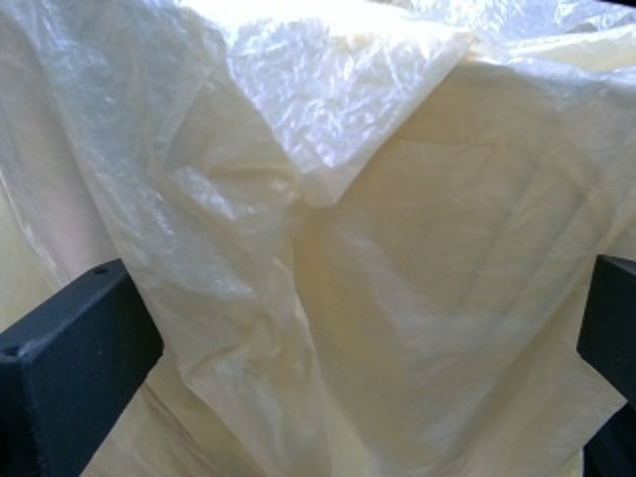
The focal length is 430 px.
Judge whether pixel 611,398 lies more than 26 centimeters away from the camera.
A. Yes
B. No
B. No
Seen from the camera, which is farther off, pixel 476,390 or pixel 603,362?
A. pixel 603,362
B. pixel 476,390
B. pixel 476,390
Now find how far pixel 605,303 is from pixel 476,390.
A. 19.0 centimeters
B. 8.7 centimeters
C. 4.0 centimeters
C. 4.0 centimeters
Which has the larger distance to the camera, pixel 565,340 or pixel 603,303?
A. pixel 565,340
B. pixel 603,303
A. pixel 565,340
